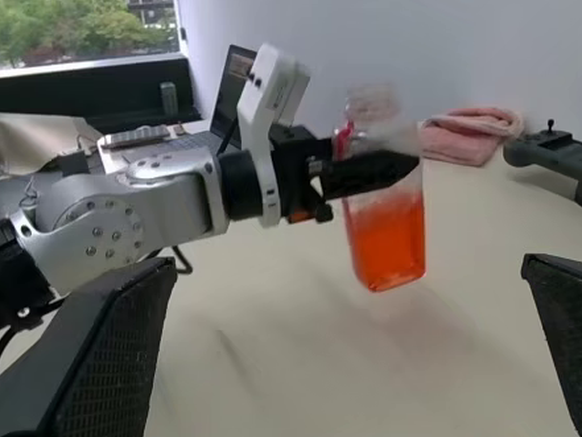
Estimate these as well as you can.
**Question:** whether the surface at (256, 417) is farther from the viewer than the surface at (570, 135)
Yes or no?
**Answer:** no

**Question:** What's the length of the vector from the surface at (256, 417) to the surface at (156, 337)? Tell me briefly.
**Answer:** 32.3 centimetres

**Question:** Which sits in front relative to the camera, the surface at (287, 333) or the surface at (455, 116)? Answer in a sentence.
**Answer:** I'd say the surface at (287, 333).

